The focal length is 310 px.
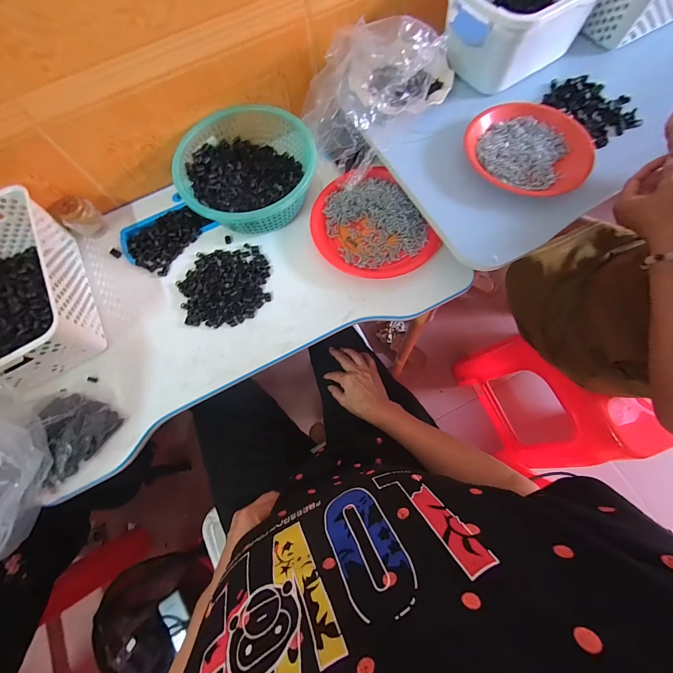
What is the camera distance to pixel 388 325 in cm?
112.1

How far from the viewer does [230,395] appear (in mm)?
620

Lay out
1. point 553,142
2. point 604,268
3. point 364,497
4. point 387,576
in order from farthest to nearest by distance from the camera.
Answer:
point 604,268 → point 553,142 → point 364,497 → point 387,576

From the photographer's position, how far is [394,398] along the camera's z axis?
22.93 inches

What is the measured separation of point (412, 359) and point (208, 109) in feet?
2.917

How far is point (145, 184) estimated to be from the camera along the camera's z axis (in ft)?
2.057

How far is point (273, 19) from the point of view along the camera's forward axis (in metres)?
0.508

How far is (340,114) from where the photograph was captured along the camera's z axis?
1.770 ft

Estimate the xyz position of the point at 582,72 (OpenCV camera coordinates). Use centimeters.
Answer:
(47.8, -51.3, 59.9)

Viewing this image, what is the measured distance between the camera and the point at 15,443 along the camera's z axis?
37.6cm

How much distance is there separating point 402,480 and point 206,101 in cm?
69.9

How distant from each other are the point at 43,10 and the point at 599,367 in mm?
955

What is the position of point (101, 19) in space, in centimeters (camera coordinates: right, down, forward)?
(-32.1, -43.2, 42.0)

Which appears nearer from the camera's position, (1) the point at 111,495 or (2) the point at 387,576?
(2) the point at 387,576

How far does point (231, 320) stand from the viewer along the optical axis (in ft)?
1.716

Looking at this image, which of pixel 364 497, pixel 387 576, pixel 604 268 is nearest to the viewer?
pixel 387 576

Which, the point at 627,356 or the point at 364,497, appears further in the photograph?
the point at 627,356

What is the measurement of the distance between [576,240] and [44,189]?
1.076 meters

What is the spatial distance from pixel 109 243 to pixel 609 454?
1.106m

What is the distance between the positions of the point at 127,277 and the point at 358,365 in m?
0.459

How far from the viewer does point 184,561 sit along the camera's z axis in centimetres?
69.2

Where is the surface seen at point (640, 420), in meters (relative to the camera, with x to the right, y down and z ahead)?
(0.580, 0.160, 0.588)

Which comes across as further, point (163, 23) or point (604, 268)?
point (604, 268)
